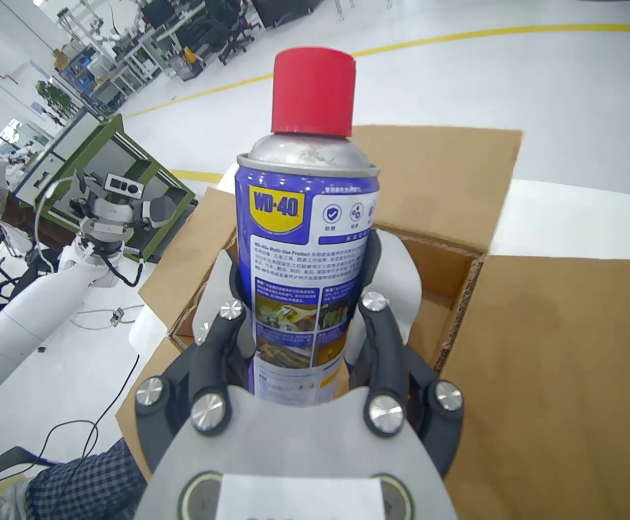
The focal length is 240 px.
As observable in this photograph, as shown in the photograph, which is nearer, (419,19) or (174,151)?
(419,19)

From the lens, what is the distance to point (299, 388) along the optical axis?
0.372ft

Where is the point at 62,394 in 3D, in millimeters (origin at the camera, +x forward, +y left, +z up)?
(1416, 1662, -997)

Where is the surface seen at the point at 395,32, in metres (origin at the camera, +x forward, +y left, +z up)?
(1.942, -0.778, 1.900)

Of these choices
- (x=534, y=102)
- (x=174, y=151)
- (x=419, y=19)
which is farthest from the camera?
(x=174, y=151)

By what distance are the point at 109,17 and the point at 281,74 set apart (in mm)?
6284

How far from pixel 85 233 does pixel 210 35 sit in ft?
14.033

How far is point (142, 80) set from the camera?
412.5 cm

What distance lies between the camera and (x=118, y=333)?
4.866ft

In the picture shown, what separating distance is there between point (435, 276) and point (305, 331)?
9.42 inches

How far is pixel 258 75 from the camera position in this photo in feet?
8.434

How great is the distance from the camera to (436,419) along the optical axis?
0.198 feet

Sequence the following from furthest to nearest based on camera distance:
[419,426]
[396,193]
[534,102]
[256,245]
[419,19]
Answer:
[419,19] > [534,102] > [396,193] > [256,245] > [419,426]

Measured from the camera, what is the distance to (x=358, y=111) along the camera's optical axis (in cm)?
163.2

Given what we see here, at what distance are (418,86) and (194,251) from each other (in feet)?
5.915

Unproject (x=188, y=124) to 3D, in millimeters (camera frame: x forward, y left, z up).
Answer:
(2645, 1380, 1414)

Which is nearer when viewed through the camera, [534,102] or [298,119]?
[298,119]

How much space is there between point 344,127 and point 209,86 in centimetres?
385.2

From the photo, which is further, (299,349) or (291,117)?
(299,349)

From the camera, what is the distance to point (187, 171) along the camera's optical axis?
2.097 metres

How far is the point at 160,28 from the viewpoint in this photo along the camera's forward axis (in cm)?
297.9

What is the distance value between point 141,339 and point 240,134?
194.6 cm

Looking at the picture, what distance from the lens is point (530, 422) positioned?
125 millimetres
